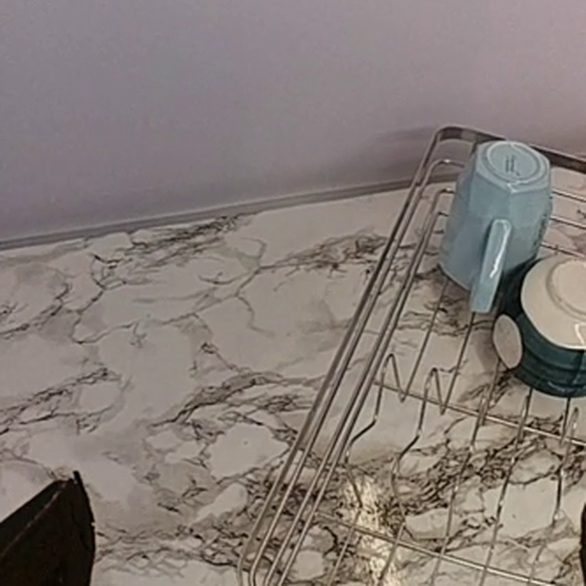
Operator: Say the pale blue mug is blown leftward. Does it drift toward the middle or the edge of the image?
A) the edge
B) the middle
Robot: B
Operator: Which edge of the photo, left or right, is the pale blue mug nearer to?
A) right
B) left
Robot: A
